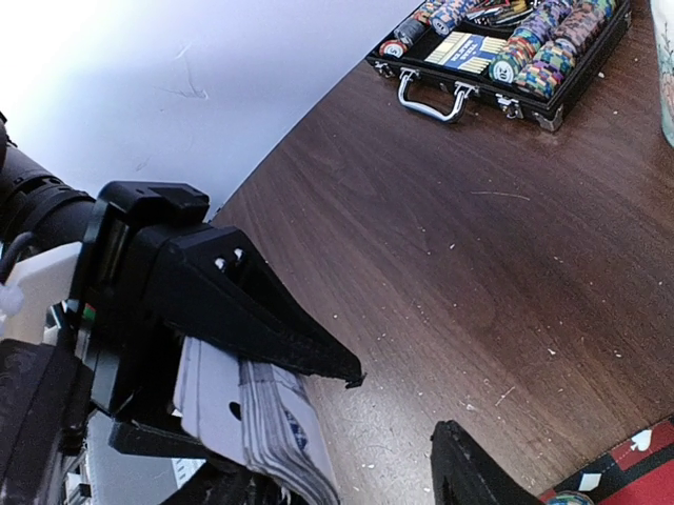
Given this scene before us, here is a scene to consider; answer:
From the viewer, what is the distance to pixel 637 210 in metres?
0.20

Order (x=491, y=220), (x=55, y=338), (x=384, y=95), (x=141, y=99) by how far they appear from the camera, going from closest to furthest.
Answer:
(x=55, y=338) < (x=491, y=220) < (x=384, y=95) < (x=141, y=99)

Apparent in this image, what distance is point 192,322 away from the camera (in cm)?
9.7

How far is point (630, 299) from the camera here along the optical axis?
185 millimetres

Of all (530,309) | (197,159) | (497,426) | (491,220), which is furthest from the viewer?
(197,159)

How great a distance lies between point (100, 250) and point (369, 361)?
0.24 m

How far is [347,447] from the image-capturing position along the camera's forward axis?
0.27m

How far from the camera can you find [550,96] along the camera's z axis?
25.8cm

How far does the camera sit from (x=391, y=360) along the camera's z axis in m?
0.28

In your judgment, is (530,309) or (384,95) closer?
(530,309)

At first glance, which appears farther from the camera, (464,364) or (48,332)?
(464,364)

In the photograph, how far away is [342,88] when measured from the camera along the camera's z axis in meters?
0.52

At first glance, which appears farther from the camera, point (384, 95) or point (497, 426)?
point (384, 95)

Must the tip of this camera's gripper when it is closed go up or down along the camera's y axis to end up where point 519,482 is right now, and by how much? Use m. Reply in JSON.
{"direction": "down", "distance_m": 0.097}

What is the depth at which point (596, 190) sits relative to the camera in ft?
0.75

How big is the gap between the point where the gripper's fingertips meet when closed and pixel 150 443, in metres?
0.07

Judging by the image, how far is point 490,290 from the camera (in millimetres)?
255

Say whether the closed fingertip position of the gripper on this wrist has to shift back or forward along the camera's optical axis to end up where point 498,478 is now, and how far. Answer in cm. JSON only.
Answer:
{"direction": "back", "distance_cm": 3.2}

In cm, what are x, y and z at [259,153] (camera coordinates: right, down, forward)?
(-14.3, -16.8, 59.5)

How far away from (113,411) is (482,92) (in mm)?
368

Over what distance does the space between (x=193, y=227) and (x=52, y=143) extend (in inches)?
22.26

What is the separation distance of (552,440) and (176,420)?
21.6 centimetres

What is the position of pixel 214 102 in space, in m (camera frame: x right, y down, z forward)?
(-0.206, -0.237, 0.520)

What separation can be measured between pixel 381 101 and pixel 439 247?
0.24 m

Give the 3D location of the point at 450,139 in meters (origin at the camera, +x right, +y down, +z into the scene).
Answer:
(0.111, -0.113, 0.344)

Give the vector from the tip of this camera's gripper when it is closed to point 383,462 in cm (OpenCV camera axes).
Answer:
(3.1, 11.0, 15.0)
